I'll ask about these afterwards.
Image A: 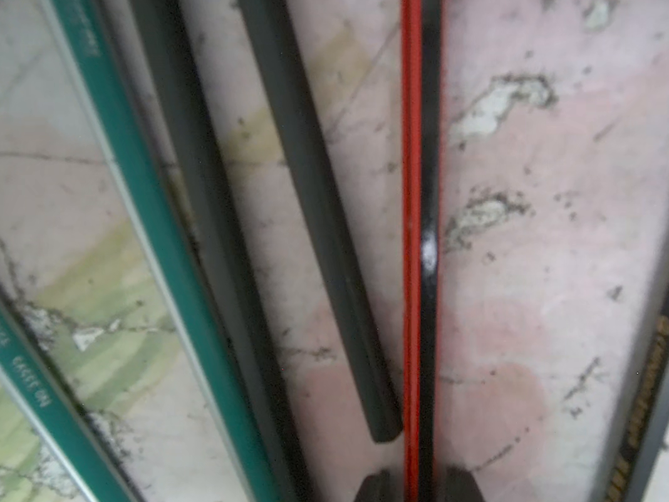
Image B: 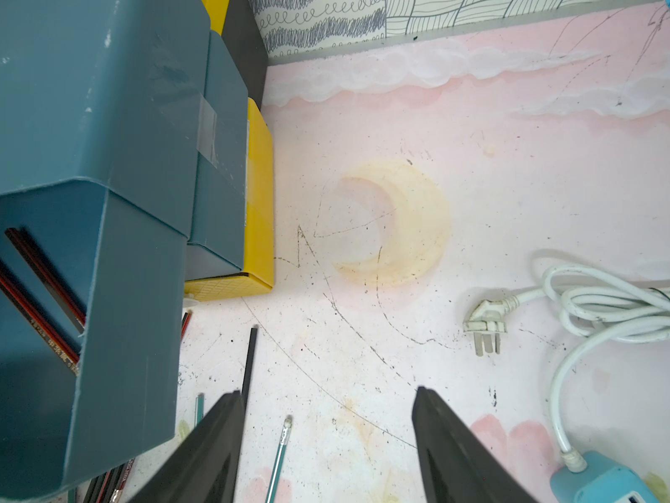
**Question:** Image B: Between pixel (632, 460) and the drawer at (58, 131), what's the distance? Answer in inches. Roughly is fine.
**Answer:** 17

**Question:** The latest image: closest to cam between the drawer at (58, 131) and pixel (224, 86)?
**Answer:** drawer at (58, 131)

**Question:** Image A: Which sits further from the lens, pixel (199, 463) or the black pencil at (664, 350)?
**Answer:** pixel (199, 463)

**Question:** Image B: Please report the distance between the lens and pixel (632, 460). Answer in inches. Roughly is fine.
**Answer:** 9

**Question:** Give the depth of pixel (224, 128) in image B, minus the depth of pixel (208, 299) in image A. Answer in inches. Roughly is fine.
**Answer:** 6

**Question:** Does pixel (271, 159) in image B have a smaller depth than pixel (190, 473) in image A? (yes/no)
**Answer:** No

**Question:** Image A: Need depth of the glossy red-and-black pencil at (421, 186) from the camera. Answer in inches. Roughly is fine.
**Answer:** 3

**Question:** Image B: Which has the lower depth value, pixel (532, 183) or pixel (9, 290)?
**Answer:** pixel (9, 290)

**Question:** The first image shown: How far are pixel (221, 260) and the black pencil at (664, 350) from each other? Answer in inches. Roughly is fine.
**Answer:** 3

